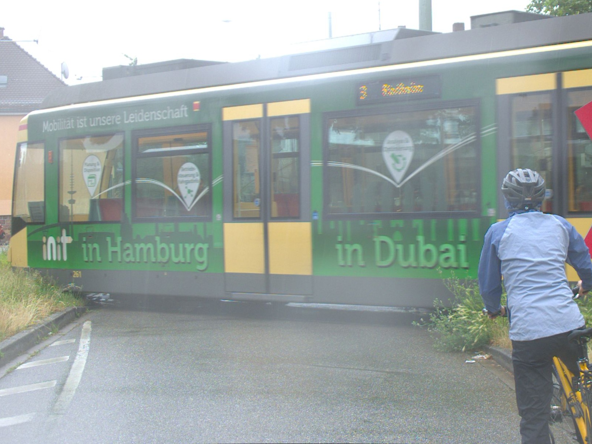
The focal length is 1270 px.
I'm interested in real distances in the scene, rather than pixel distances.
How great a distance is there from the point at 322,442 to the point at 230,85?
29.9 ft

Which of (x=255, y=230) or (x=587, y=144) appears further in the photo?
(x=255, y=230)

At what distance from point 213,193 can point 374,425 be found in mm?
8322

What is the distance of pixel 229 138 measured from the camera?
16344 millimetres

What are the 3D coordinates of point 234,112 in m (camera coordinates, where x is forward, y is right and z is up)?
(16.15, -0.78, 1.39)

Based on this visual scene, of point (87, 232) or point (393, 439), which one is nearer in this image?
point (393, 439)

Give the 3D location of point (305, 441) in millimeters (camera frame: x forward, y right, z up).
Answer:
(8132, 60, -1401)

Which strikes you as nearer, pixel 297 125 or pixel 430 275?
pixel 430 275

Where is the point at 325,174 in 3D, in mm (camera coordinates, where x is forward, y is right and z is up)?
(15135, 350, 568)

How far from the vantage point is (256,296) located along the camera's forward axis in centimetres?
1588

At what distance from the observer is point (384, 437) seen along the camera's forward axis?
8133 mm

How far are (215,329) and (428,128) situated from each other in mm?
5611

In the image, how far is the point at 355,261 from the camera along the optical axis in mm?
14736

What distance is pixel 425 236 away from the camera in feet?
46.0

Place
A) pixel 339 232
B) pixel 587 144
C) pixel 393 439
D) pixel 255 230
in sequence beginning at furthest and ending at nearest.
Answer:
pixel 255 230
pixel 339 232
pixel 587 144
pixel 393 439

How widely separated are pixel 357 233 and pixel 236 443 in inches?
274

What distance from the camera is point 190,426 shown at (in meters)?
8.48

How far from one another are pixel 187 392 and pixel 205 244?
658 cm

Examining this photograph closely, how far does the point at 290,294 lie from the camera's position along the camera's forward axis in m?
15.6

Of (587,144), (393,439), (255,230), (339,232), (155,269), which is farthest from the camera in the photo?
(155,269)

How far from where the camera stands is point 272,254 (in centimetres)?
1573

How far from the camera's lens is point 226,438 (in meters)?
8.03

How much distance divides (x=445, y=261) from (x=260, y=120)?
3.40m
